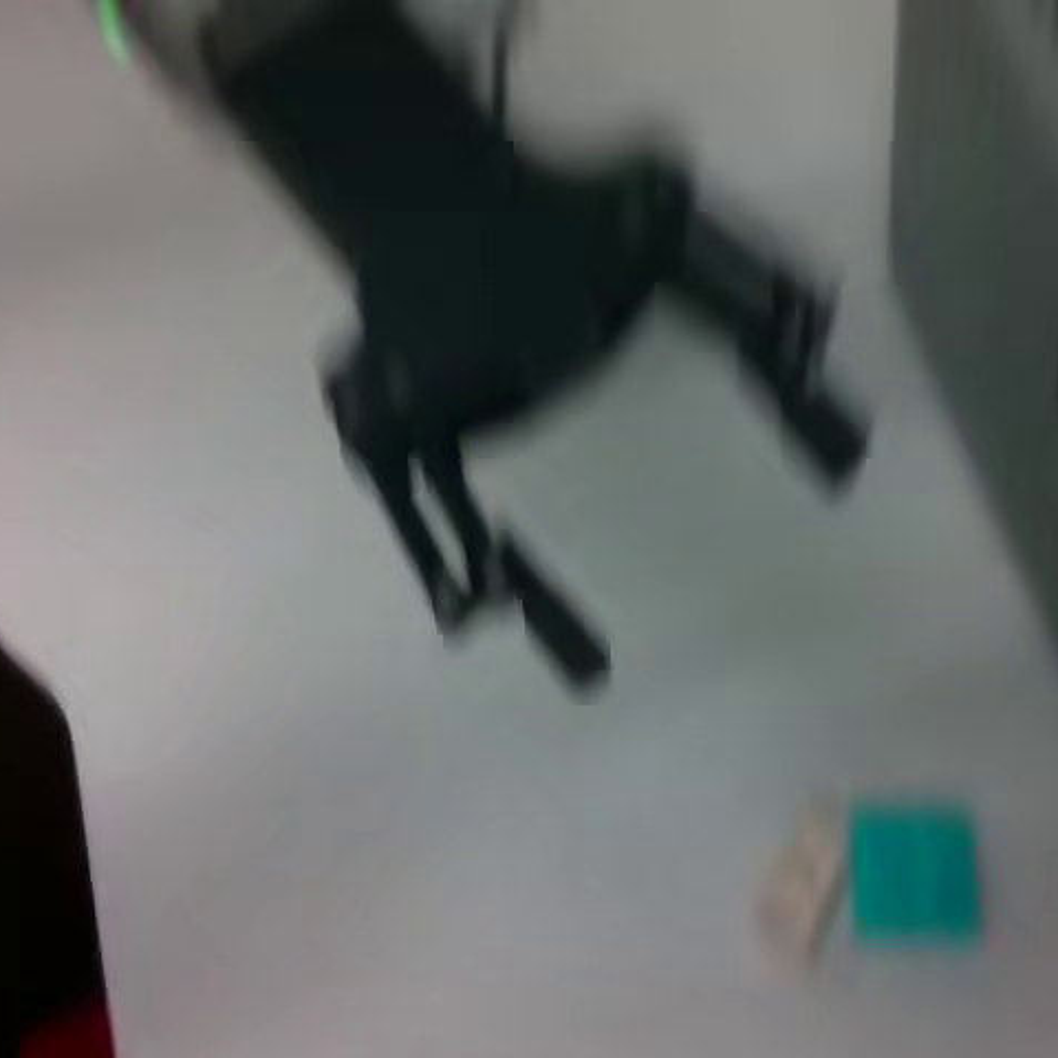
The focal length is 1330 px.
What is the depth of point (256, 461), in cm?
44.0
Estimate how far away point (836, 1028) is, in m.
0.34
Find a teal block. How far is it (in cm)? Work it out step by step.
Position in the image: (915, 860)
Edge pixels: (916, 807), (916, 944)
Apparent size = 944 − 807 = 137 px
True size ≈ 3.5 cm
Depth = focal length × true size / apparent size = 1330 × 3.5 / 137 = 34.0 cm
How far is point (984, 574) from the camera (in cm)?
38.8
